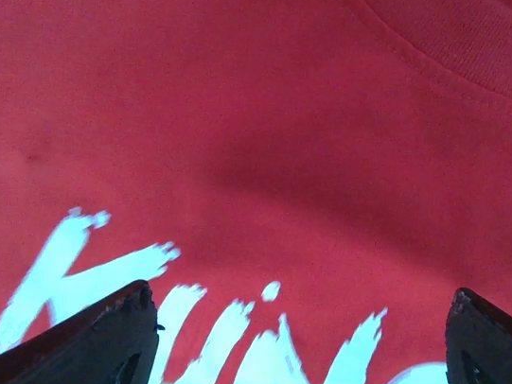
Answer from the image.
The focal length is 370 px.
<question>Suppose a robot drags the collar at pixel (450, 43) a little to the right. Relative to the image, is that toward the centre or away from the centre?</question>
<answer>away from the centre</answer>
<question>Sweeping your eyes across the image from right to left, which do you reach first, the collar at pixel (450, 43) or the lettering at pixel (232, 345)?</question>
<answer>the collar</answer>
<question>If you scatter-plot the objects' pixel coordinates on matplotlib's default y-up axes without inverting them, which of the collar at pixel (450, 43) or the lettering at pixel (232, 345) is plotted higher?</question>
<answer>the lettering</answer>
